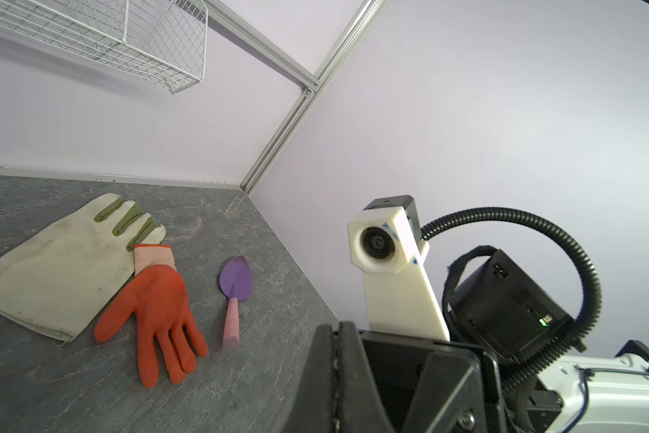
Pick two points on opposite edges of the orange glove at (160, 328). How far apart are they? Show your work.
Physical size ≈ 14.8 cm
Endpoints: (121, 291), (196, 362)
Size in the image = √((196 - 121)² + (362 - 291)²) = 103 px
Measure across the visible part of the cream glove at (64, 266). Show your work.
Physical size ≈ 14.6 cm
Endpoints: (41, 230), (96, 316)
Size in the image = √((96 - 41)² + (316 - 230)²) = 102 px
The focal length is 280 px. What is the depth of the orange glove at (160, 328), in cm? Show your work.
Distance = focal length · physical size / size in the image = 280 · 14.8 / 103 = 40.2 cm
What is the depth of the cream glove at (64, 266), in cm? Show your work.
Distance = focal length · physical size / size in the image = 280 · 14.6 / 102 = 40.1 cm
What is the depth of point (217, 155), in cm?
77.4
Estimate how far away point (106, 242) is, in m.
0.445
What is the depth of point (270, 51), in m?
0.636
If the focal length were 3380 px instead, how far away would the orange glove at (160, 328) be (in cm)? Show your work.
Distance = focal length · physical size / size in the image = 3380 · 14.8 / 103 = 485.7 cm
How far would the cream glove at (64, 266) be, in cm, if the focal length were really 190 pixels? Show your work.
Distance = focal length · physical size / size in the image = 190 · 14.6 / 102 = 27.2 cm
